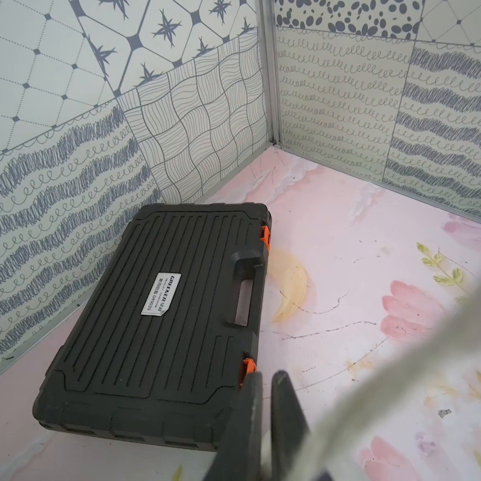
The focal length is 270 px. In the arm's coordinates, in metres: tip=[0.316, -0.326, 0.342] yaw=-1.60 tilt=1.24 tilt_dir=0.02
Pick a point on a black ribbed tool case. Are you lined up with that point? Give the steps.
Black ribbed tool case: at (144, 374)
Spot straight below the gripper: (306, 476)
Error right in the picture ≈ -0.194 m
Error up in the picture ≈ 0.090 m
Picture right, in the arm's axes = (cos(yaw), sin(yaw)) = (cos(-1.60), sin(-1.60)) = (-0.029, -1.000)
Picture up, in the arm's axes = (-sin(yaw), cos(yaw)) = (1.000, -0.029)
Move = error right · picture right + error up · picture up = -0.194 · (-0.029, -1.000) + 0.090 · (1.000, -0.029) = (0.096, 0.191) m
New position = tip + move = (0.316, -0.326) + (0.096, 0.191) = (0.412, -0.135) m
Distance to move = √(0.096² + 0.191²) = 0.214 m
Lined up (within 0.02 m)? 0.214 ≥ 0.02, so no
